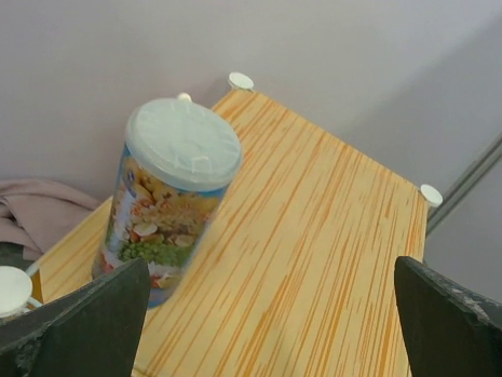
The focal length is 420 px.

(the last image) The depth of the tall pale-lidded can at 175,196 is 9.1 inches.
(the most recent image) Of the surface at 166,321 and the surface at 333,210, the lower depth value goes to the surface at 166,321.
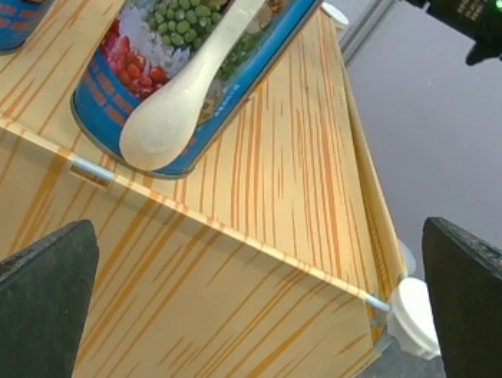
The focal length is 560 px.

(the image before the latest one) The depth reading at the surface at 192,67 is 23.5 inches.
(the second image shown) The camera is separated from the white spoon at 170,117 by 8.1 inches.
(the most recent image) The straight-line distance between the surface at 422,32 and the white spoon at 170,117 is 32.3 inches.
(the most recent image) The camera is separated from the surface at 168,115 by 8.1 inches.
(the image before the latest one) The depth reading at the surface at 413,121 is 30.0 inches.
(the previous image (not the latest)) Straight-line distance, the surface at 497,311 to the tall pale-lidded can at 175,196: 6.8 inches.
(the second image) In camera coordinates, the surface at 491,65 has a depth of 33.2 inches.
